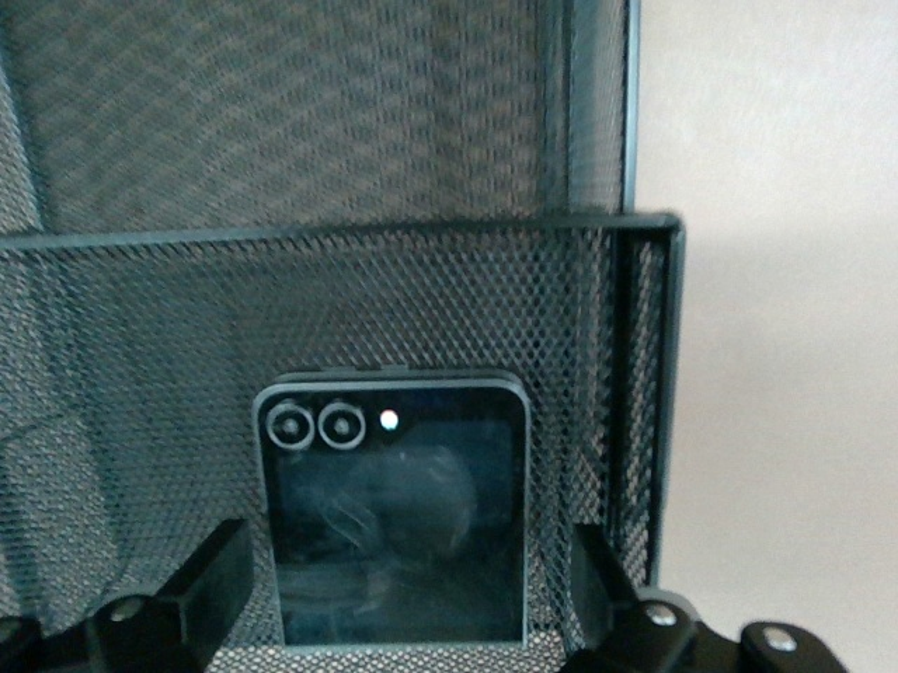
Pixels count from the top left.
- Tool tip up/down in camera frame to the small squarish black phone near x=393, y=512: Up
